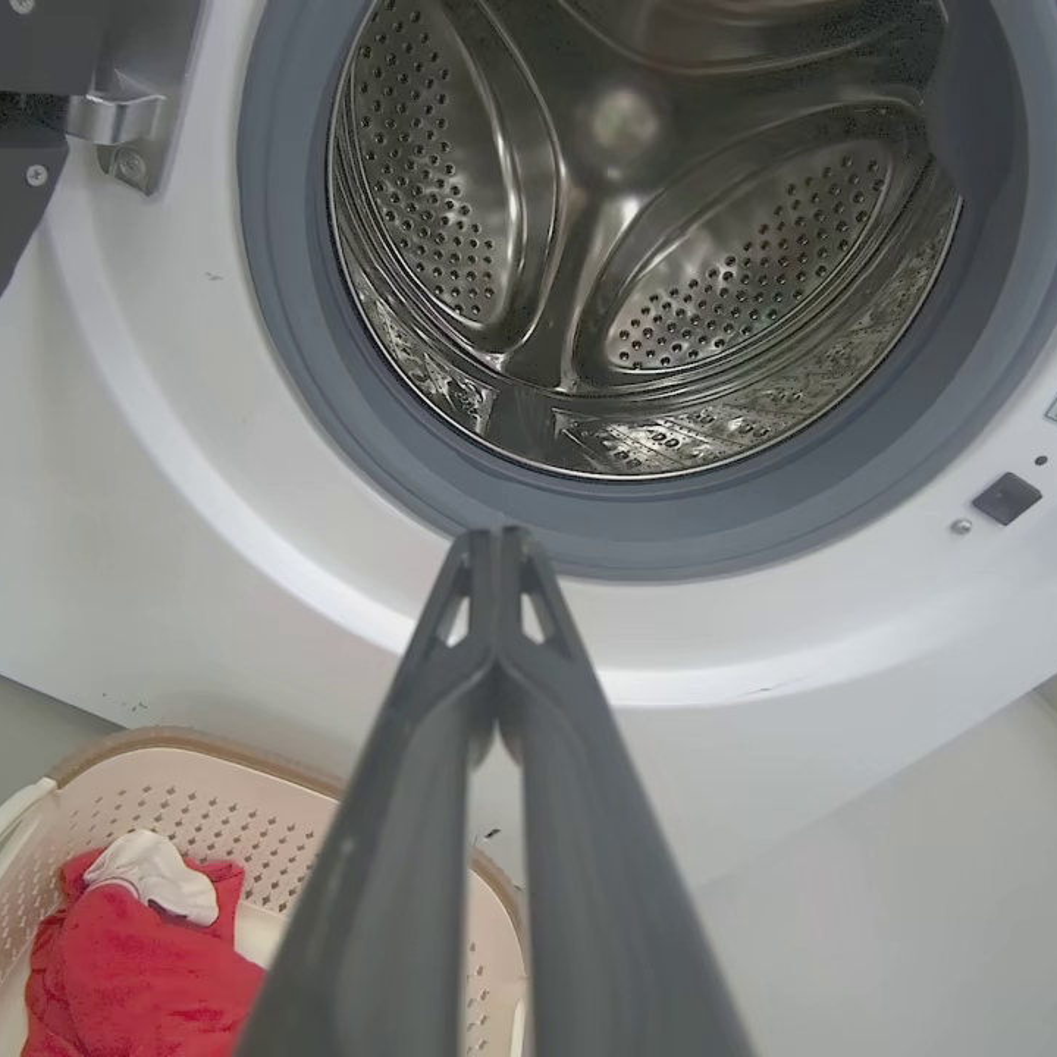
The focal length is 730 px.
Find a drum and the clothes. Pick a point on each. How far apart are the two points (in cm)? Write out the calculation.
Drum: pixel (646, 222), depth ~ 64.9 cm
Clothes: pixel (138, 971), depth ~ 39.5 cm
Gap across the image ~ 60.8 cm
Depth gap = 64.9 - 39.5 = 25.4 cm
Total distance = sqrt(gap across the image**2 + depth gap**2) = sqrt(60.8**2 + 25.4**2) = 65.9 cm
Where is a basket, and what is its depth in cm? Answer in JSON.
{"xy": [220, 800], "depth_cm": 44.8}
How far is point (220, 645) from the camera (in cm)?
44.5
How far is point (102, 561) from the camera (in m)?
0.416
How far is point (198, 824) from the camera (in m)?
0.463
